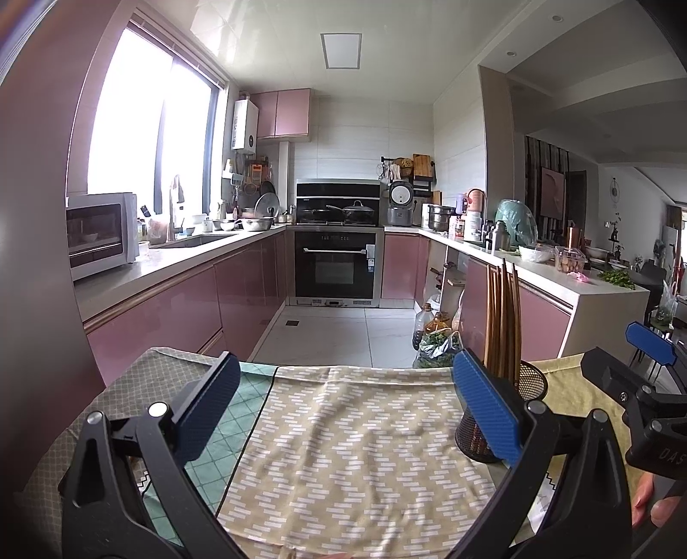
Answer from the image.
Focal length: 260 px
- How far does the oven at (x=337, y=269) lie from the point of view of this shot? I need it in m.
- ~2.511 m.
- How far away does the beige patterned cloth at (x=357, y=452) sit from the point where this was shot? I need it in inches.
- ~9.9 in.
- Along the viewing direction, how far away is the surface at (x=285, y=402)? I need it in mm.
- ~326 mm.
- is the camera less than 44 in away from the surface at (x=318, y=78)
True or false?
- False.
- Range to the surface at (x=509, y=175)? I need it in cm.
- ~160.8 cm.
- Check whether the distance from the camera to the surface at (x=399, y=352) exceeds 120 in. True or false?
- False.
